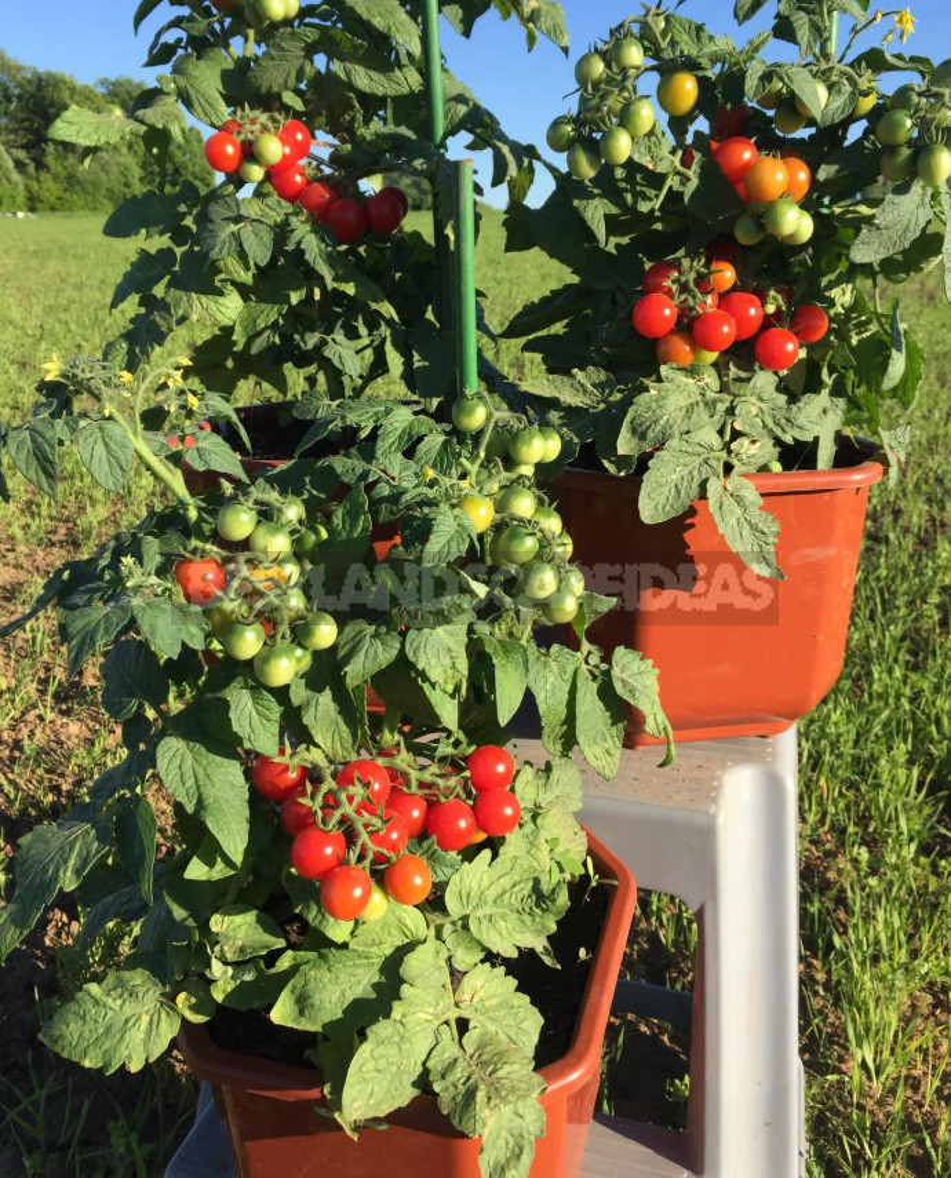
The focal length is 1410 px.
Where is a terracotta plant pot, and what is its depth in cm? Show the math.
Position in the image: (721, 600)
Edge pixels: (589, 580), (851, 608)
Apparent size = √((851 - 589)² + (608 - 580)²) = 263 px
Physical size ≈ 17.1 cm
Depth = focal length · physical size / apparent size = 1410 · 17.1 / 263 = 91.7 cm
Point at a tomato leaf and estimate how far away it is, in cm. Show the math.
Position in the image: (115, 1024)
Edge pixels: (42, 1040), (175, 1009)
Apparent size = √((175 - 42)² + (1040 - 1009)²) = 137 px
Physical size ≈ 7.8 cm
Depth = focal length · physical size / apparent size = 1410 · 7.8 / 137 = 80.3 cm
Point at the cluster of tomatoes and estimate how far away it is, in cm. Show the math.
Position in the image: (385, 823)
Edge pixels: (294, 839), (517, 801)
Apparent size = √((517 - 294)² + (839 - 801)²) = 226 px
Physical size ≈ 12.5 cm
Depth = focal length · physical size / apparent size = 1410 · 12.5 / 226 = 78.0 cm
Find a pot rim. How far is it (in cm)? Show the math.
Position in the image: (553, 1073)
Edge pixels: (201, 1078), (619, 966)
Apparent size = √((619 - 201)² + (1078 - 966)²) = 433 px
Physical size ≈ 24.2 cm
Depth = focal length · physical size / apparent size = 1410 · 24.2 / 433 = 78.8 cm
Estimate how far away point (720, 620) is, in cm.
91.6
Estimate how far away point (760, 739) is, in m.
1.00
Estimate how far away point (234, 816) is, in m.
0.74
